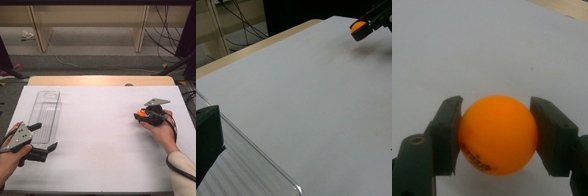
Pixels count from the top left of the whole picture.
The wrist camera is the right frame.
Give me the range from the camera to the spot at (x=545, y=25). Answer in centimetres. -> Somewhere near 22.8 cm.
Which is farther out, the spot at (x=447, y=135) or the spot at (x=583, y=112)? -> Looks like the spot at (x=583, y=112).
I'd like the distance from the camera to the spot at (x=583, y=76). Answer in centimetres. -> Somewhere near 18.7 cm.
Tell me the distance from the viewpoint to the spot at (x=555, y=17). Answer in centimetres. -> 24.0 cm from the camera.
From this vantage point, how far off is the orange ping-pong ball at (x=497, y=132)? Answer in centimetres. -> I'd say 7.3 cm.
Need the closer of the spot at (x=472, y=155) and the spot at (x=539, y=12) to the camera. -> Going with the spot at (x=472, y=155).
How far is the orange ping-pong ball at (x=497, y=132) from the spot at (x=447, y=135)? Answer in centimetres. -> My estimate is 2.0 cm.
